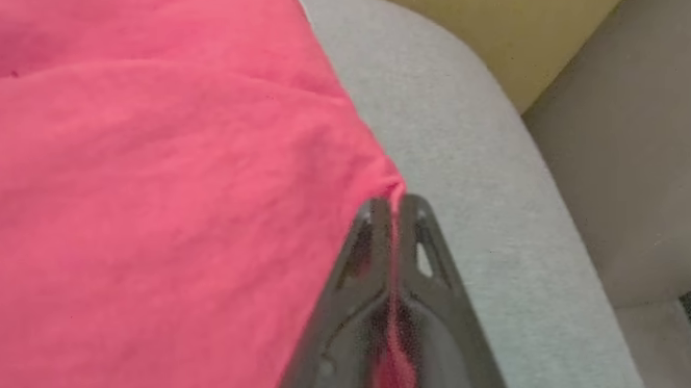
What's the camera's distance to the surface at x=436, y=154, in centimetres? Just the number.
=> 23.9
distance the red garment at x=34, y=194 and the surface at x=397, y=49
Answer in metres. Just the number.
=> 0.199
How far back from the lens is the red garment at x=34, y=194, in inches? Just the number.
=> 6.0
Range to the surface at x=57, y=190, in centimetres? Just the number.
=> 15.4
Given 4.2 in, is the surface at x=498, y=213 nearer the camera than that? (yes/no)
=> no
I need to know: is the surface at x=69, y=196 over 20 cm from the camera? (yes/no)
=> no
